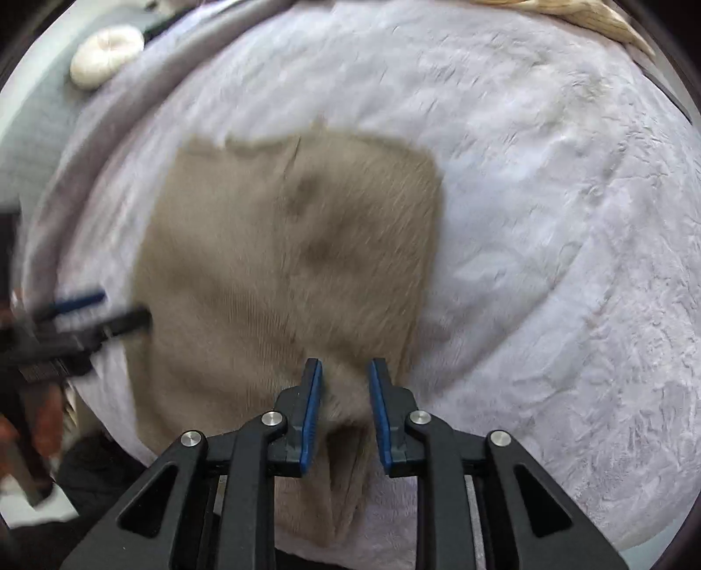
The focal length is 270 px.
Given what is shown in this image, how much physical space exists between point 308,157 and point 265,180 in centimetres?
3.1

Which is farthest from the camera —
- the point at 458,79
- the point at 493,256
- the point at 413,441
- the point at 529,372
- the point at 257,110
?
the point at 257,110

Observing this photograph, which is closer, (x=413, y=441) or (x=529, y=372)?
(x=413, y=441)

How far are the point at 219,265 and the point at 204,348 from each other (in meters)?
0.047

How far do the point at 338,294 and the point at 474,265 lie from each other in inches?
3.16

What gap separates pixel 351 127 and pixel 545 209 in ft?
0.517

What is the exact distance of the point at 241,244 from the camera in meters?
0.141

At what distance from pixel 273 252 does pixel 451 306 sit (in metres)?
0.099

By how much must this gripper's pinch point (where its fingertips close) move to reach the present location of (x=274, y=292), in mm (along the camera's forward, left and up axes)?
(3, 36, 40)

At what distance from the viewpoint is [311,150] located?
156 millimetres

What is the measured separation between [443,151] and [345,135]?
0.233 ft

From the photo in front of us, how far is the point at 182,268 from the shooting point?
0.473 feet

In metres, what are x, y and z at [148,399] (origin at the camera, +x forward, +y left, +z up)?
(0.142, 0.136, -0.069)

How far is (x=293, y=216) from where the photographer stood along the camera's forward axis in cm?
14.2

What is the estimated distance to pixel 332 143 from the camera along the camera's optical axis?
155 millimetres

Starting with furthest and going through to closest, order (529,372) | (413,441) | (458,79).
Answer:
1. (458,79)
2. (529,372)
3. (413,441)

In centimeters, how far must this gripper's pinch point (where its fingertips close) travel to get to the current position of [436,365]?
4.8

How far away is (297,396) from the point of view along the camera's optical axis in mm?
91

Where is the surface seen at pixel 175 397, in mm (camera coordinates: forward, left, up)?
(136, 105, -61)

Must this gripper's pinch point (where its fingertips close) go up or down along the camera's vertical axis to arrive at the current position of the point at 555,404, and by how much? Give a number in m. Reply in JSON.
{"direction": "down", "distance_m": 0.023}

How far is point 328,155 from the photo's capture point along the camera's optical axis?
0.491ft

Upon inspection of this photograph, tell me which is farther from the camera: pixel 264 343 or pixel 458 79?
pixel 458 79

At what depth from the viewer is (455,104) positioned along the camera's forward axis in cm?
16.8

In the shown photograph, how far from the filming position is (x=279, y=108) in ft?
0.685

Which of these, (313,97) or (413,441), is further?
(313,97)

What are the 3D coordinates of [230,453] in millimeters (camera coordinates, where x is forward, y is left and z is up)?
(66, 34, -46)

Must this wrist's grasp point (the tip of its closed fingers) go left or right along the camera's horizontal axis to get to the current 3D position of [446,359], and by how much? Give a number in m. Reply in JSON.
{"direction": "right", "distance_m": 0.053}
